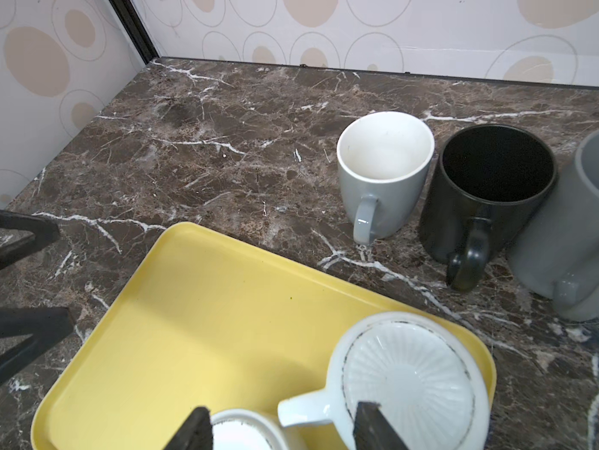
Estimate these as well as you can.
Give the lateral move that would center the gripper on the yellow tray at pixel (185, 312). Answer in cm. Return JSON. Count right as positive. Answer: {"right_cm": -11.0}
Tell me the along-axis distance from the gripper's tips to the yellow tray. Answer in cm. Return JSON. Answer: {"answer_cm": 20.5}
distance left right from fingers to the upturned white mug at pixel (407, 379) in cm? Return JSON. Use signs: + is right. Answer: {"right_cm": 7.6}
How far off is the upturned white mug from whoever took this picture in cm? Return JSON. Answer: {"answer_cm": 17.3}
